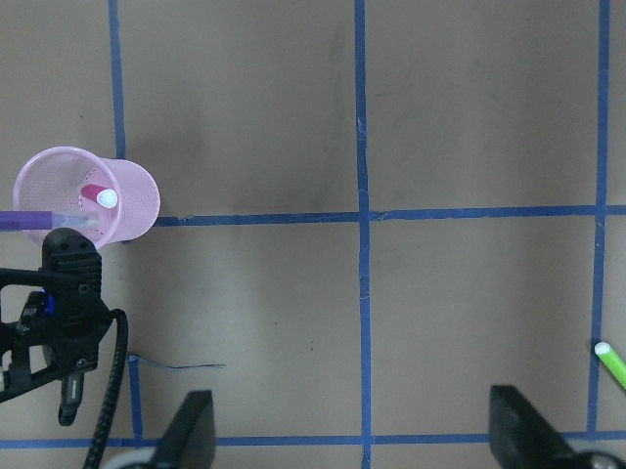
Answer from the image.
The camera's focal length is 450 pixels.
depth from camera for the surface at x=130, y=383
Roughly 48.8 cm from the viewpoint.

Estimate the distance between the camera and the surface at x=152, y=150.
The surface at x=152, y=150 sits about 46.4 cm away.

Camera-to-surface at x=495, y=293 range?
47.0 cm, roughly.

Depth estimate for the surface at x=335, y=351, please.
That's 48.0 cm.

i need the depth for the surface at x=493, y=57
44.7 cm.

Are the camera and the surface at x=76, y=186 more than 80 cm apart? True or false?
False.

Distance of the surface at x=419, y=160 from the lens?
I'd say 45.9 cm.

